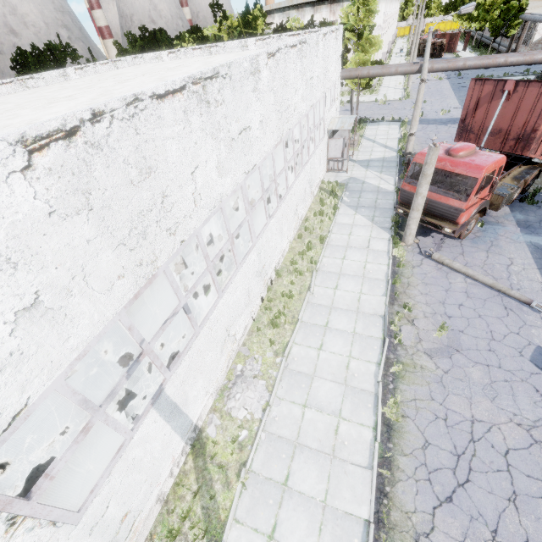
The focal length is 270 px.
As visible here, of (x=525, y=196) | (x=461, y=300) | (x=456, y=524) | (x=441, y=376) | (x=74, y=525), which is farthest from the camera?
(x=525, y=196)

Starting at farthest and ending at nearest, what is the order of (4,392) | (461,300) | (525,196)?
(525,196) > (461,300) > (4,392)

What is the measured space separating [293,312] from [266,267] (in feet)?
7.03

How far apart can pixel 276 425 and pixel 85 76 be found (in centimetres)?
2709

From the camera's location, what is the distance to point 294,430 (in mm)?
7703

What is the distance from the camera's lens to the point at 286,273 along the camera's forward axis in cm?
1172

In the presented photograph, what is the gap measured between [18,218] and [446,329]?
1104cm

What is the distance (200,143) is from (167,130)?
1.05 metres

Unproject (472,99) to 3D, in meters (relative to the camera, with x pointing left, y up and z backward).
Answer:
(-8.87, 7.56, -11.95)

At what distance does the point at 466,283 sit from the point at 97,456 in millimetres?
14002

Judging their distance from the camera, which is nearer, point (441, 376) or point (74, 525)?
point (74, 525)

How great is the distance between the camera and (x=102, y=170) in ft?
13.3

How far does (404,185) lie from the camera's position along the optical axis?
40.7 ft

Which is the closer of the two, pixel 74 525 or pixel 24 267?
pixel 24 267

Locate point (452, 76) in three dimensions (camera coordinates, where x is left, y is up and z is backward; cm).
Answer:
(-2602, 2784, -3881)

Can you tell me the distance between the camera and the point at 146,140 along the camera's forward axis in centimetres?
472

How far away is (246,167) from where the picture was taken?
8.27 m

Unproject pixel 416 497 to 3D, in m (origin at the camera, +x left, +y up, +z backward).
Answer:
(-3.41, -5.32, -6.36)

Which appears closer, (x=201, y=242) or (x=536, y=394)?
(x=201, y=242)

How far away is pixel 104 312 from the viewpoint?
4.45 m

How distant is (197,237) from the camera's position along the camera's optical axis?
662 centimetres

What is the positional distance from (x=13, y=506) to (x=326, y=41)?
20188 mm

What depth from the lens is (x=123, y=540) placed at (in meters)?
5.68
